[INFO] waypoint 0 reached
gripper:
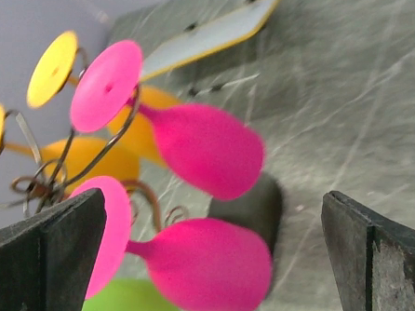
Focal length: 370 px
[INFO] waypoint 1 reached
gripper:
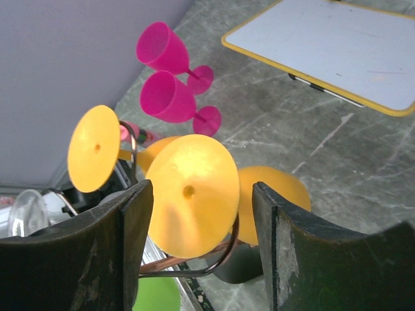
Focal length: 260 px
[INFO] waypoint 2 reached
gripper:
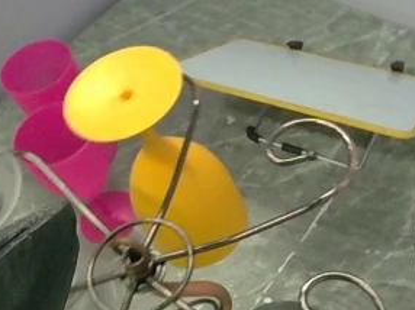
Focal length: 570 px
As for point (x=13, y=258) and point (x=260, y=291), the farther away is point (x=260, y=291).
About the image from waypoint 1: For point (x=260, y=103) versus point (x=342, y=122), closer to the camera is point (x=342, y=122).
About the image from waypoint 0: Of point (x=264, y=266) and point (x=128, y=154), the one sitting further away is point (x=128, y=154).
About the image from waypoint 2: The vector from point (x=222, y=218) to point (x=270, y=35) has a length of 48 centimetres.
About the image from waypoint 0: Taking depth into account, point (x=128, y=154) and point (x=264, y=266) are 23 centimetres apart.
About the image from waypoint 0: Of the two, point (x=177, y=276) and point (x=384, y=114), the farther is point (x=384, y=114).
